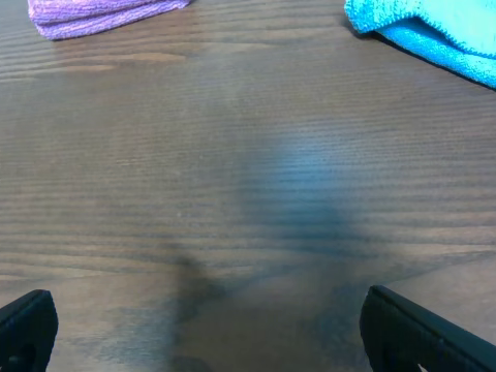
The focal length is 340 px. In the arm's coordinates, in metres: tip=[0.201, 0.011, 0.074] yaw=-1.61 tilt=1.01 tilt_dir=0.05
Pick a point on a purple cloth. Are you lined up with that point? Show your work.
Purple cloth: pixel (65, 19)
Where the gripper would land if it went straight down: (223, 341)
Offset right in the image: about -0.134 m
Offset up in the image: about 0.263 m
Image right, in the arm's axes = (cos(yaw), sin(yaw)) = (cos(-1.61), sin(-1.61)) = (-0.039, -0.999)
Image up, in the arm's axes = (-sin(yaw), cos(yaw)) = (0.999, -0.039)
Move = offset right * image right + offset up * image up = -0.134 * (-0.039, -0.999) + 0.263 * (0.999, -0.039) = (0.268, 0.124) m
Goal = tip + move = (0.201, 0.011) + (0.268, 0.124) = (0.469, 0.135) m
Distance to move = sqrt(0.268^2 + 0.124^2) = 0.295 m
Lined up (within 0.02 m)? 0.295 >= 0.02, so no
